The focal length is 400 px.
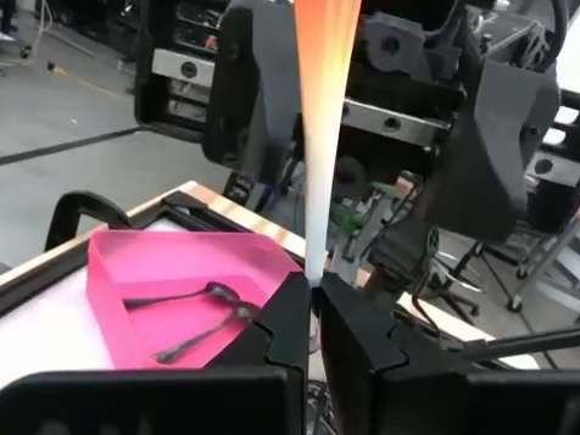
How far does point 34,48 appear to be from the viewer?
12.138 ft

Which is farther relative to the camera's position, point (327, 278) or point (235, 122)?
point (235, 122)

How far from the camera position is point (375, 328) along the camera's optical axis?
72mm

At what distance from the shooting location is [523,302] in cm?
348.2

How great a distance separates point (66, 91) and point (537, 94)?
12.480ft

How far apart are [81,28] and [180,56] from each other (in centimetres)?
549.5

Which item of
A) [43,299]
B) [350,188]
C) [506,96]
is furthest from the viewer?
[43,299]

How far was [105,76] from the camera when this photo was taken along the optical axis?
4.019 m

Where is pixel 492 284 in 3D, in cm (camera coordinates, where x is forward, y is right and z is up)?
(357.6, 181.6, -60.2)

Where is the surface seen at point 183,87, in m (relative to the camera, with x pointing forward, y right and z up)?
(0.163, -0.044, 0.054)

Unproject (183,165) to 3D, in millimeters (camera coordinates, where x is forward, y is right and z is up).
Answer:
(3016, -823, 402)

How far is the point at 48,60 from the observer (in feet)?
11.981

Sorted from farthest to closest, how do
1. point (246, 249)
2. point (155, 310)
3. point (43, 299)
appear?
point (246, 249)
point (155, 310)
point (43, 299)

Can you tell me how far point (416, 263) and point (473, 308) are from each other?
2.601 metres

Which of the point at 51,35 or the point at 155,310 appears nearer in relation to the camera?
the point at 155,310

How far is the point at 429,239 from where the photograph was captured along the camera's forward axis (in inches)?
21.79

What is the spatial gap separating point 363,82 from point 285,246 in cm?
55.7

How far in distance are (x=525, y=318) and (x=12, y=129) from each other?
392.8cm

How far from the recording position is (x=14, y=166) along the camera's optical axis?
6.589ft

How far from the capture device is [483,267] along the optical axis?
387.4cm

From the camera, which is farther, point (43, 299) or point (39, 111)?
point (39, 111)

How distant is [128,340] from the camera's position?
32.2 cm

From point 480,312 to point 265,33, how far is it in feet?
10.495
